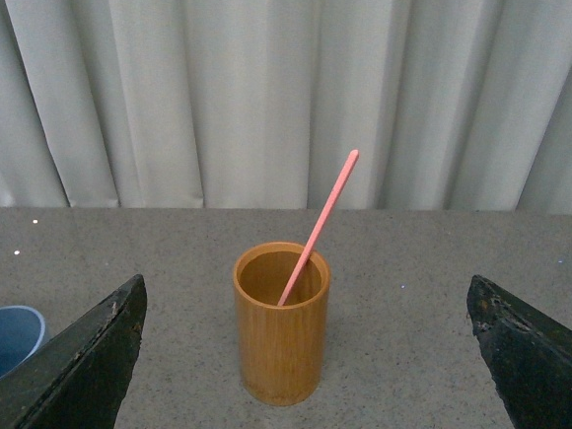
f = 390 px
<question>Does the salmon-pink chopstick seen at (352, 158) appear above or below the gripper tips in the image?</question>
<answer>above</answer>
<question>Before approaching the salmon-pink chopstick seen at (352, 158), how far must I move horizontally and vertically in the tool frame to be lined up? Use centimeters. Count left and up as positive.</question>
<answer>(-6.1, -6.3)</answer>
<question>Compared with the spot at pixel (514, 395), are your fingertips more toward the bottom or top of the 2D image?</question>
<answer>top</answer>
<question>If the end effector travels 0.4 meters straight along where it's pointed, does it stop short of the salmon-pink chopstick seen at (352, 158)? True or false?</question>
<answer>false</answer>
